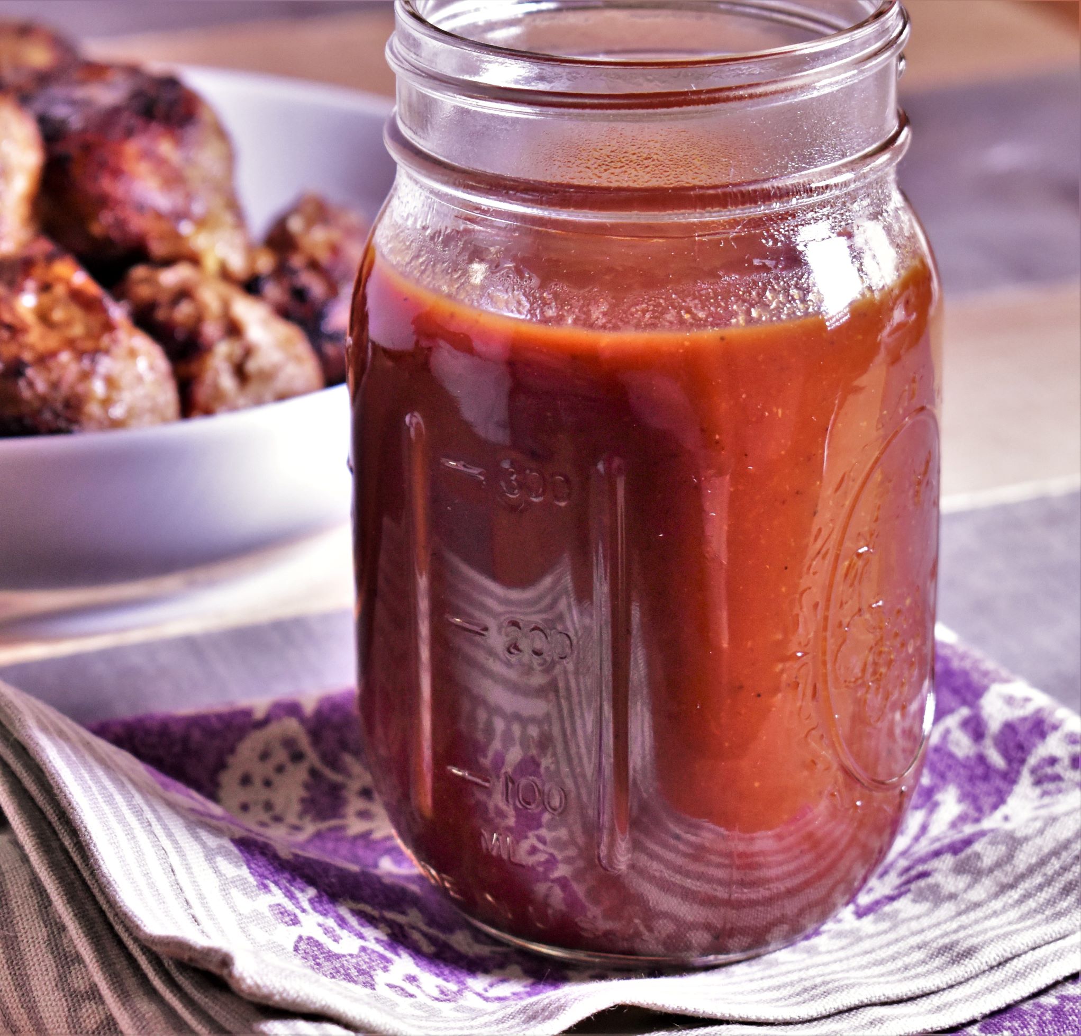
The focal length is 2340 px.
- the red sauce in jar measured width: 0.078 m
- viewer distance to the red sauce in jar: 0.311 m
